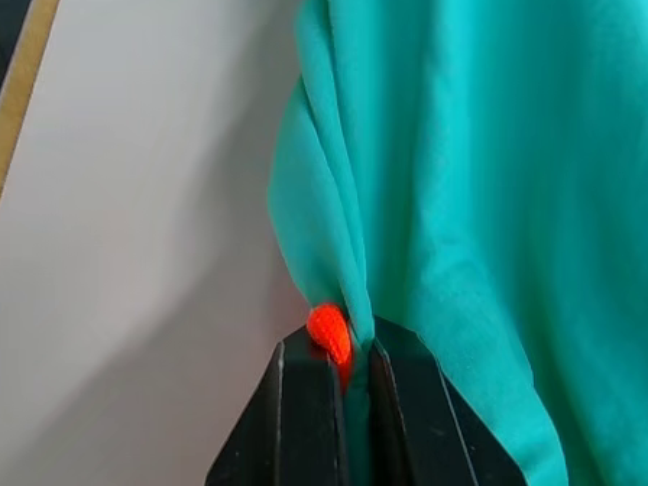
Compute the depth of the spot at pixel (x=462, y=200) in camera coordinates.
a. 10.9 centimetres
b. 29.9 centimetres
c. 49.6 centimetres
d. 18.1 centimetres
a
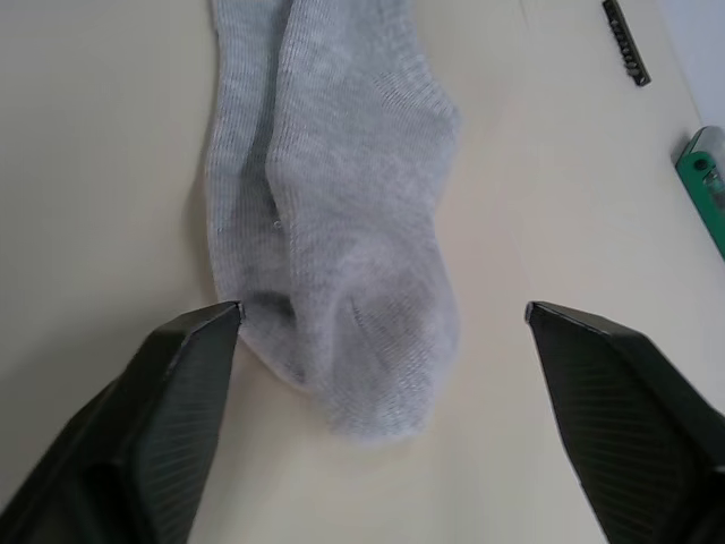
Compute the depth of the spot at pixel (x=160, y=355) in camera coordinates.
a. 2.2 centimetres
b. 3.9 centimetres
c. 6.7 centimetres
c
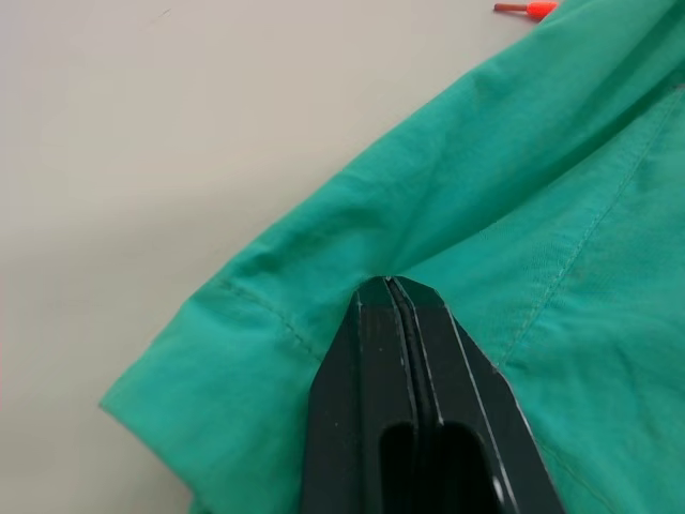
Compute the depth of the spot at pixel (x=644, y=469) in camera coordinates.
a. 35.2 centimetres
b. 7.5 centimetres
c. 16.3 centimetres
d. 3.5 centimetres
b
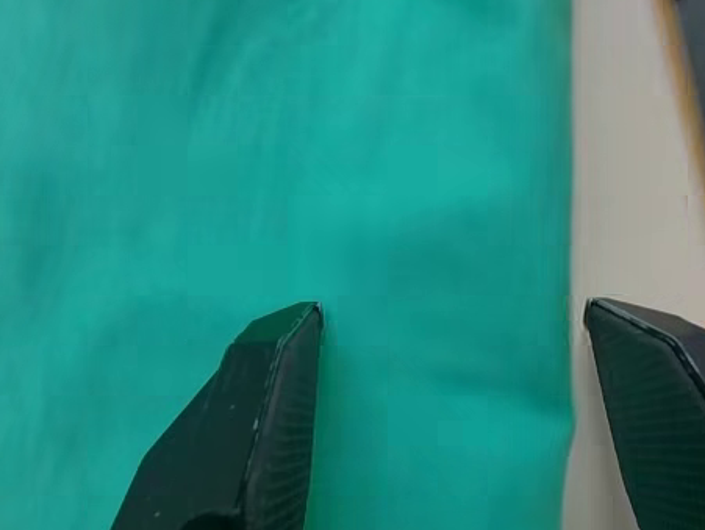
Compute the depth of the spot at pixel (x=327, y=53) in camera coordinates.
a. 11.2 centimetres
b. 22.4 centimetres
a
